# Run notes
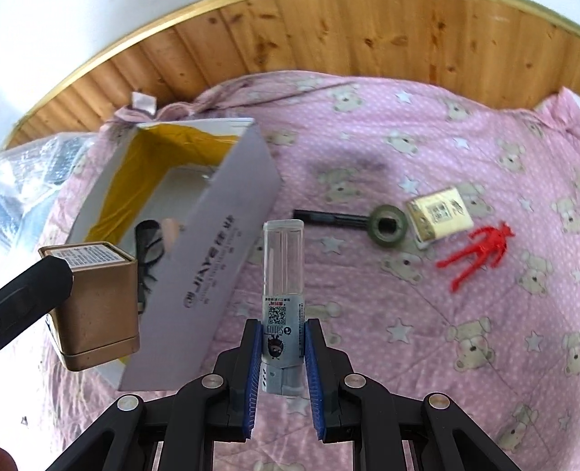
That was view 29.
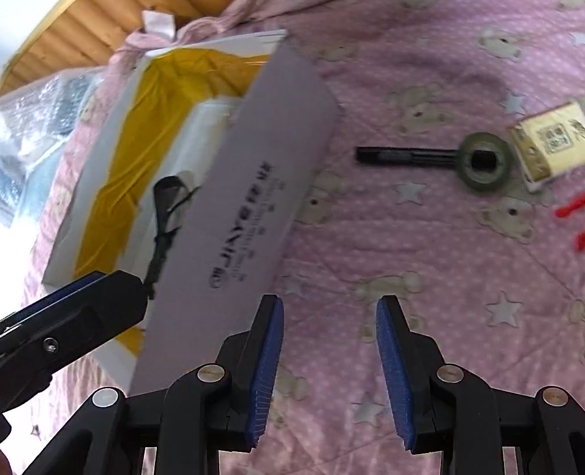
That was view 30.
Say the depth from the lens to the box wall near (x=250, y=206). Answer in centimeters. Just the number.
27.8
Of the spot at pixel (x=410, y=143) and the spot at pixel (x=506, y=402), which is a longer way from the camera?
spot at pixel (x=410, y=143)
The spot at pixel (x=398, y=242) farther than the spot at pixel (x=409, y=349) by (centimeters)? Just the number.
19.5
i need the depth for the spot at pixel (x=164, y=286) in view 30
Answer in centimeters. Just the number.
22.9
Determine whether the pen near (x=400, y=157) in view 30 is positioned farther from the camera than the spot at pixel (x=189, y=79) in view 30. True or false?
false
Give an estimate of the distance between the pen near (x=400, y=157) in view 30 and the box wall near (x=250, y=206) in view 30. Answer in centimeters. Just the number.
13.5
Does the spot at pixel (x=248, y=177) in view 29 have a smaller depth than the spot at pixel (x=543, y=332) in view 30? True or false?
false
